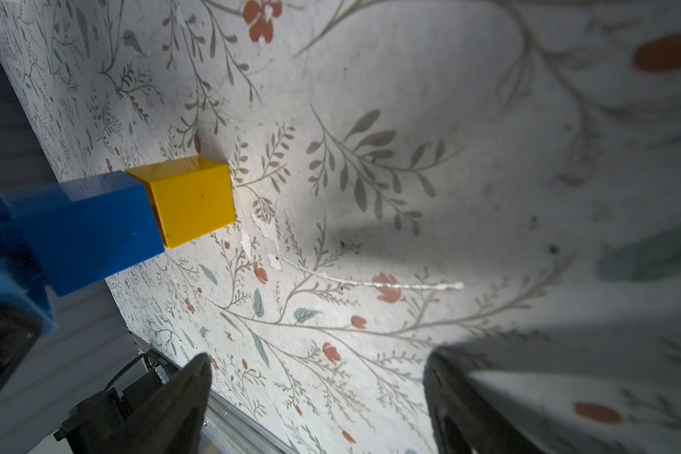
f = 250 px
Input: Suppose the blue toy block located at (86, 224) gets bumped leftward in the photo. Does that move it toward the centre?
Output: No
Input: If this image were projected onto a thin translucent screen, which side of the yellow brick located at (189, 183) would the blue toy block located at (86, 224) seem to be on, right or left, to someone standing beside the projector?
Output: Left
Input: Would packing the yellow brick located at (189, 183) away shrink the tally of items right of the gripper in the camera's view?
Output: No
